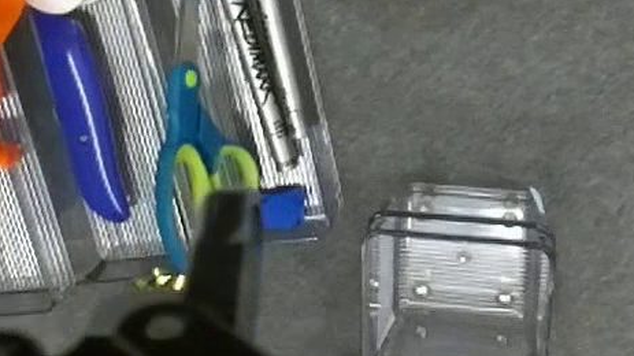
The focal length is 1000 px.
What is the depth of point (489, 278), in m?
0.600
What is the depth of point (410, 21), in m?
0.596
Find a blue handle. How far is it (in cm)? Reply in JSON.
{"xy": [70, 66], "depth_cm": 56.9}
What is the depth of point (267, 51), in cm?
59.5
